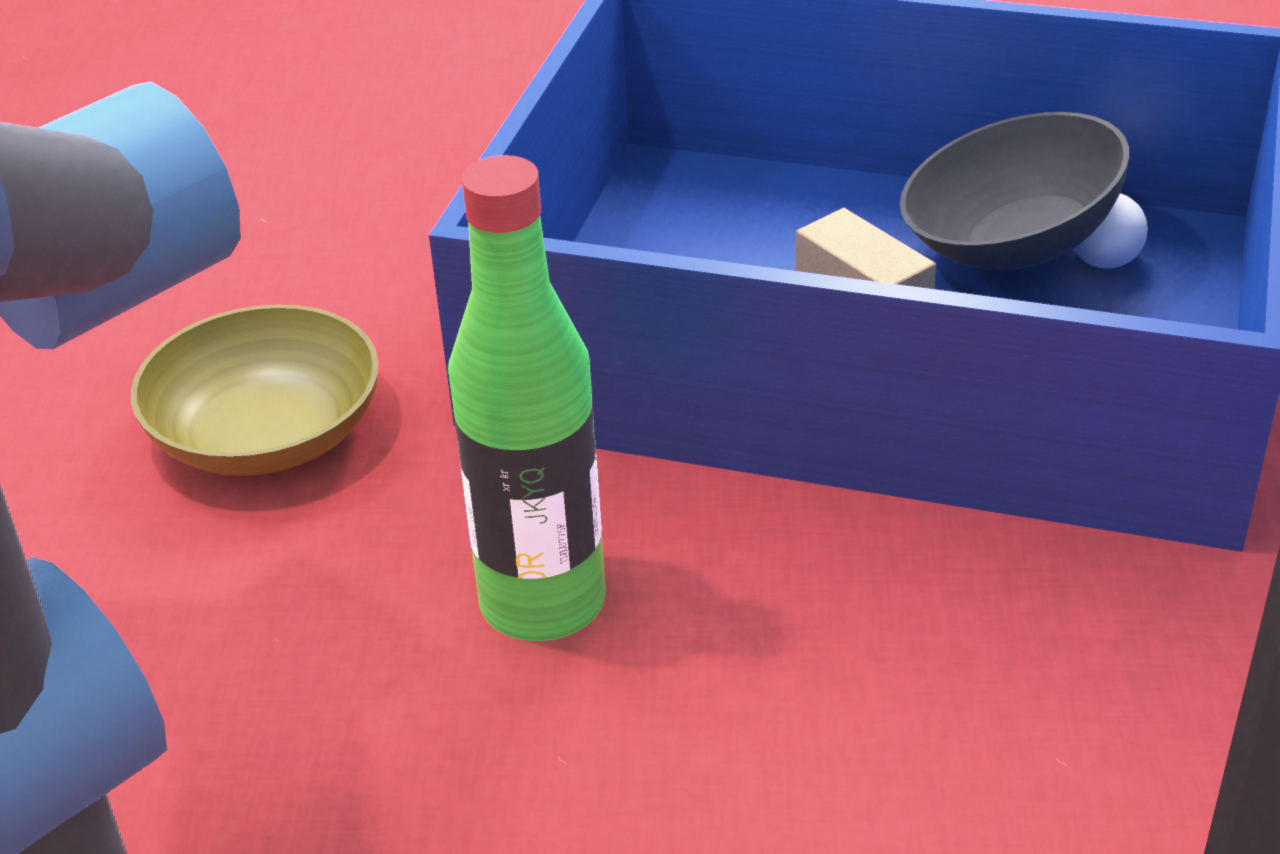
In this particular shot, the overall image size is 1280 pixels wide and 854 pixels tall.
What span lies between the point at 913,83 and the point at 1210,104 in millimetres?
170

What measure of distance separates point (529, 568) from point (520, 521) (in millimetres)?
28

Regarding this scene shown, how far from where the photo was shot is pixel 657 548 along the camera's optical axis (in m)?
0.899

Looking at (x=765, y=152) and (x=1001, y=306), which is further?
(x=765, y=152)

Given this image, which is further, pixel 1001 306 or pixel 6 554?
pixel 1001 306

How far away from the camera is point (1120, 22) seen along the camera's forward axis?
41.02 inches

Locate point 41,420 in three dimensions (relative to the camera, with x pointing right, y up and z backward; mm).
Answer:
(-320, 3, -995)

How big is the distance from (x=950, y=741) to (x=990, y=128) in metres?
0.417

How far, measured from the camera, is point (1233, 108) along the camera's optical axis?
1.055 metres

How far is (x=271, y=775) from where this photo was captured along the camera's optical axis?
79.9 centimetres

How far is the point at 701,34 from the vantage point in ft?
3.680

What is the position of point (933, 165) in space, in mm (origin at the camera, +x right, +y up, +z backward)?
(169, 150, -1068)

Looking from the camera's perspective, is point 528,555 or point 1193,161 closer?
point 528,555

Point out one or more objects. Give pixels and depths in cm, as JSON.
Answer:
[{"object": "bowl", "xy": [1017, 189], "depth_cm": 107.2}]

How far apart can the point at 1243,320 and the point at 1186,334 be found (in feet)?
0.571

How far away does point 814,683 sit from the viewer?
82.8cm

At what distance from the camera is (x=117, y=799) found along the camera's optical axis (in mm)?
792

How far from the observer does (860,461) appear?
914 mm
